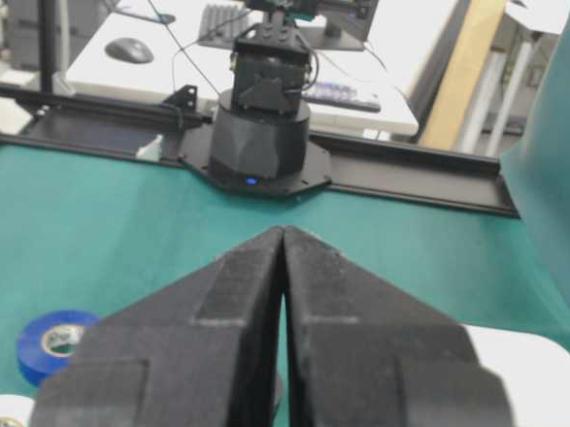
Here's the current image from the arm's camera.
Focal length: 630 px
Input: How much is the distance from point (513, 296) to point (74, 121)? In millimeters, please. Reply in plain English.
Output: Straight-line distance, point (513, 296) to point (74, 121): 614 millimeters.
Input: How much distance separates the camera from point (513, 296)? In millimeters, please. Reply in plain English.
Output: The picture puts point (513, 296) at a depth of 689 millimeters.
Input: Is point (186, 251) less than 1500 millimeters from the camera? Answer yes or no.
Output: Yes
Input: Give me the range from the camera to point (493, 220). In millimeters, please. Reply in plain English.
Output: Point (493, 220) has a depth from the camera of 843 millimeters.
Input: What distance separates point (464, 240) from the camera? In millimeters, please. Reply in plain English.
Output: The distance from the camera to point (464, 240) is 780 millimeters.
Input: checking depth order, point (74, 121) or point (403, 326) nearer the camera? Reply in plain English.
Output: Comparing how far point (74, 121) and point (403, 326) are from the camera, the nearer is point (403, 326).
Input: Depth to point (224, 144), please. In millimeters, please. Reply in plain English.
Output: The picture puts point (224, 144) at a depth of 765 millimeters.
Input: Point (186, 251) from point (493, 220), distance? In millimeters, please. Reply in plain English.
Output: The actual distance between point (186, 251) and point (493, 220) is close to 428 millimeters.
